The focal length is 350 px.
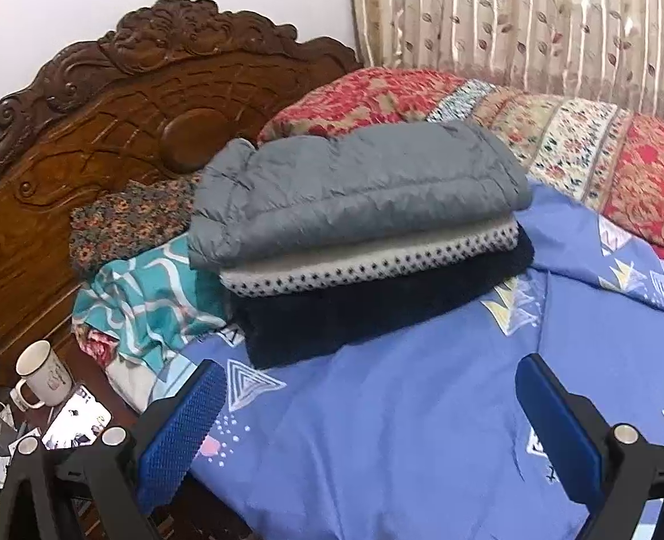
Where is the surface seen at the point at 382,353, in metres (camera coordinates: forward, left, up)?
(0.465, -0.067, -0.113)

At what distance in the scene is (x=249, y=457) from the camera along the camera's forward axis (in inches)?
14.28

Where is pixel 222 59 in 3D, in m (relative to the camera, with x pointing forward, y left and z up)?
(0.831, 0.322, 0.583)

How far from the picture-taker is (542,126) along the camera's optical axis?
0.632 meters

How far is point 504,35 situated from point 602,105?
57.8 cm

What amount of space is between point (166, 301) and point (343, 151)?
345 millimetres

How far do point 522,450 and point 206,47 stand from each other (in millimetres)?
1064

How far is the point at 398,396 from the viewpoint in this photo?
1.318 ft

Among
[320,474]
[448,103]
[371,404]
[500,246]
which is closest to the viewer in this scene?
[320,474]

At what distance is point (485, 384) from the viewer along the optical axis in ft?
1.255

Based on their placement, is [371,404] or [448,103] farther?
[448,103]

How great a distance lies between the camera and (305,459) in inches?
13.47

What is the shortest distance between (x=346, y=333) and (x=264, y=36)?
3.107 ft

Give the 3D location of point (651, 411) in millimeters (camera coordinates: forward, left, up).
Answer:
(276, -392, -183)

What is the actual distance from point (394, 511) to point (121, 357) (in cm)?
49.6

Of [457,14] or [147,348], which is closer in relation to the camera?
[147,348]

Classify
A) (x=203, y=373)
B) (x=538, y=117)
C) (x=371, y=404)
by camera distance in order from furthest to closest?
(x=538, y=117), (x=371, y=404), (x=203, y=373)

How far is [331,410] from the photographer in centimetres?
40.0

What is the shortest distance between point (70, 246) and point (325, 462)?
2.055ft

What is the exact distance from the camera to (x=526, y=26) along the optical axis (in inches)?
35.81

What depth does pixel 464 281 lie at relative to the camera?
0.504m

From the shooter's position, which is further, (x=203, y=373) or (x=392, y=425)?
(x=392, y=425)

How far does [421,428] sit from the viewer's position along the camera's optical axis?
35.6cm
